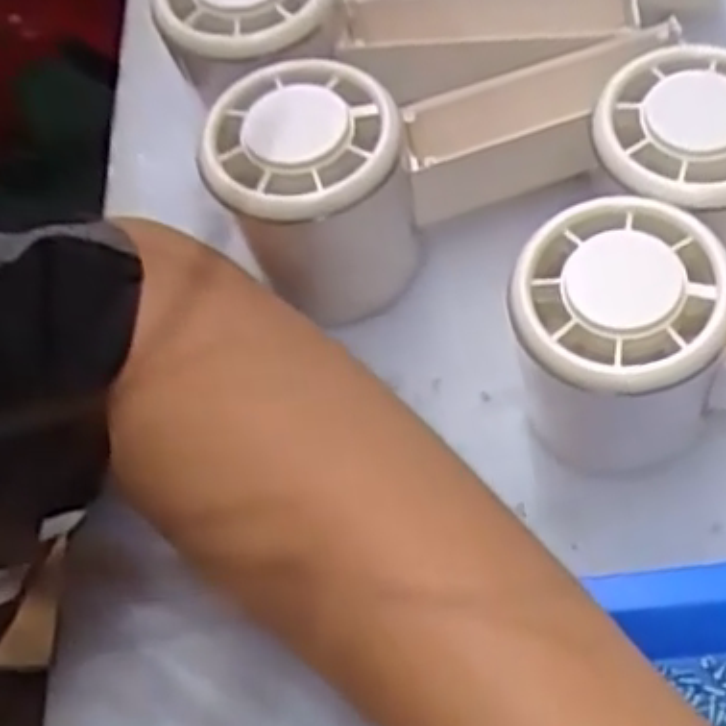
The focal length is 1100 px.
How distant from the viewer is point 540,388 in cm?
32.8

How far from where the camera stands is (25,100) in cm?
122.7

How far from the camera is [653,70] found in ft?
1.02

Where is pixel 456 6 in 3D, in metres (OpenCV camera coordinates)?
(0.031, -0.114, 0.363)

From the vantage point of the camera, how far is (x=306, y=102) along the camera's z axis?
0.33m

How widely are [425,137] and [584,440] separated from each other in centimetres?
10.6

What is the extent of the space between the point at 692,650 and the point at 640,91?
0.511 ft

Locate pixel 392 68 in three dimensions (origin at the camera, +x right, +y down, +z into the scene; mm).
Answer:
(11, -90, 351)

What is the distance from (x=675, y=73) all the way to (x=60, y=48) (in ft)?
3.08

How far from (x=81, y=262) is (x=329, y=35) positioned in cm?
11.8

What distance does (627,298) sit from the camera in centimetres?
27.6

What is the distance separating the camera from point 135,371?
0.27m

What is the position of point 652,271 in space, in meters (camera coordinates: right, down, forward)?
(0.074, -0.023, 0.276)

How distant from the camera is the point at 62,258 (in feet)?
0.92

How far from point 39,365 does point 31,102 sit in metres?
1.02

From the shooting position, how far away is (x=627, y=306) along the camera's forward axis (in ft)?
0.90

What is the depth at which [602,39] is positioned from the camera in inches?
13.71

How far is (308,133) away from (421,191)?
4.2 cm
